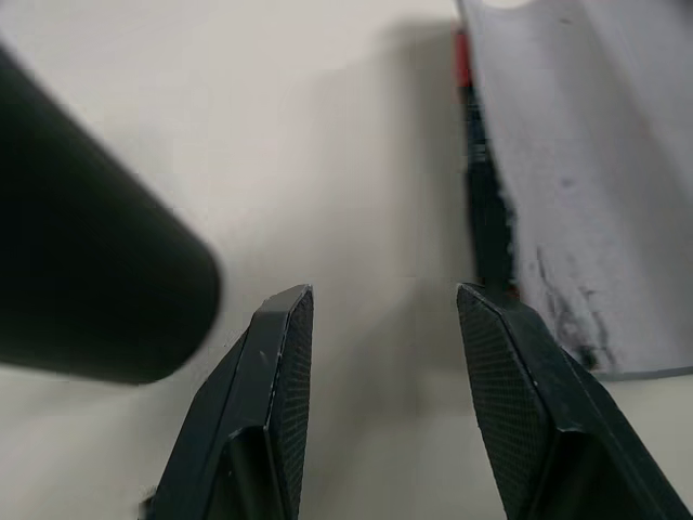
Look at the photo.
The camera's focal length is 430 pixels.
true distance the spot at pixel (386, 363) to the spot at pixel (473, 356) = 1.1 inches.
closer to viewer the spot at pixel (502, 322) vs the spot at pixel (614, 262) = The spot at pixel (502, 322).
distance camera to the spot at pixel (473, 356) = 3.9 inches.
the spot at pixel (534, 173) distance to camera = 5.1 inches.
distance from camera to the spot at pixel (351, 345) = 5.0 inches.
the spot at pixel (560, 137) z-depth = 5.4 inches.
